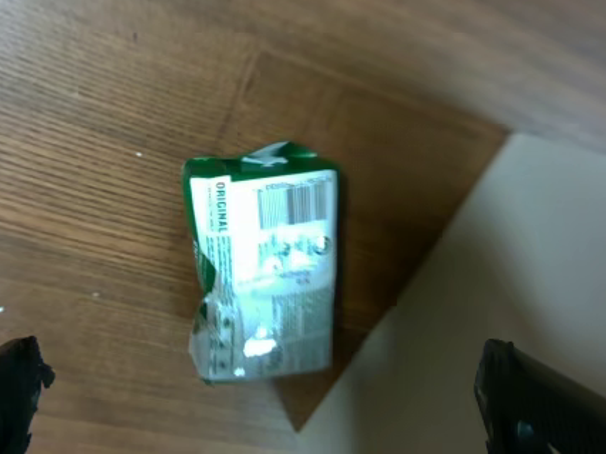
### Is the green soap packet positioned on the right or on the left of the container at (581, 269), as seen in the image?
left

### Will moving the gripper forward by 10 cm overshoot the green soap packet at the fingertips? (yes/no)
yes

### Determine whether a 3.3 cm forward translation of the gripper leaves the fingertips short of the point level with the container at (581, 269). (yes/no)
yes

